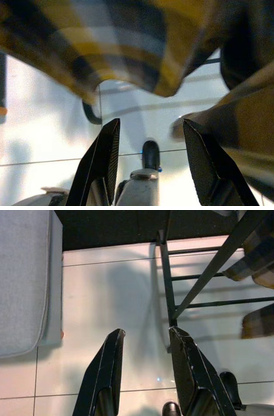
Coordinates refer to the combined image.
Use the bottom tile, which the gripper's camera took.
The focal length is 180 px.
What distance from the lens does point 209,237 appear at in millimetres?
798

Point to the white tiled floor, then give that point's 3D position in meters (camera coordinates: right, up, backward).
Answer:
[105,295], at (-0.126, 0.068, -0.729)

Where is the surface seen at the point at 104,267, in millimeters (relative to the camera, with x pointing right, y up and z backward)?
(-134, 189, -764)

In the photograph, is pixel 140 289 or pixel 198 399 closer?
pixel 198 399

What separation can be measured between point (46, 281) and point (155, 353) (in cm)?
42.9

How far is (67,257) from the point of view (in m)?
0.78

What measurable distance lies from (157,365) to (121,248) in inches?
20.01

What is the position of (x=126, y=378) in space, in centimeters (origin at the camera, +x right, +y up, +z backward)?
(-3.7, -23.3, -64.5)

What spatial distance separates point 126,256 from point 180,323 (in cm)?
36.7

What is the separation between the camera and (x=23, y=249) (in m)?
0.43

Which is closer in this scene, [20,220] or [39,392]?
[20,220]

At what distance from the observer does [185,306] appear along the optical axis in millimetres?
478

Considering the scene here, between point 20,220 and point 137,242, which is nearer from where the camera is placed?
point 20,220

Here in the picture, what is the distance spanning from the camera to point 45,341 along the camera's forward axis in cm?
42.4

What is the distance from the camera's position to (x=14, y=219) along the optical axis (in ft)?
1.46

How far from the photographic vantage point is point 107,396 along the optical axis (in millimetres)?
68

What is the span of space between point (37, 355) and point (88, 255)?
0.45 metres

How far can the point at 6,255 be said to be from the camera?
1.362 feet
